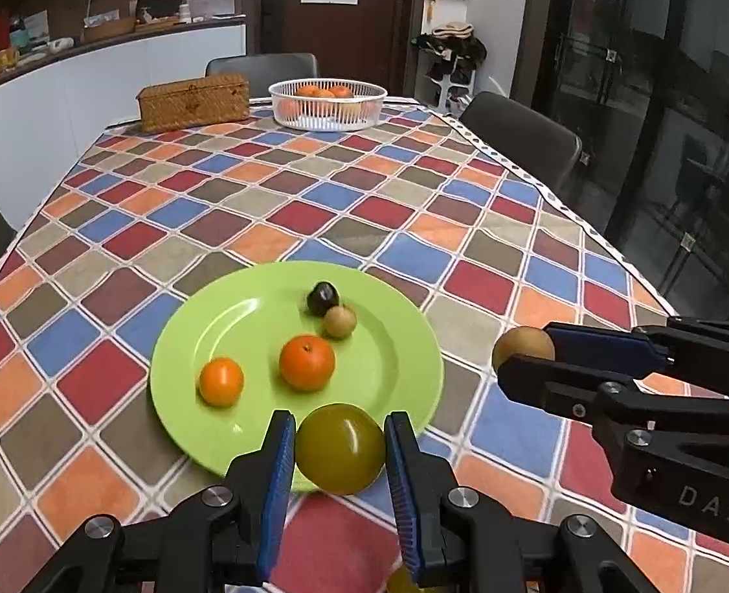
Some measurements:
1. What's the z-distance of the spot at x=638, y=458 from the camera? Answer in cm. Just the number.
7.7
2. What's the z-distance of the spot at x=590, y=374 from the camera? Answer in cm. Just the number.
11.7
3. What's the z-distance of the spot at x=33, y=385 from the camera? Answer in cm. Just the number.
25.1
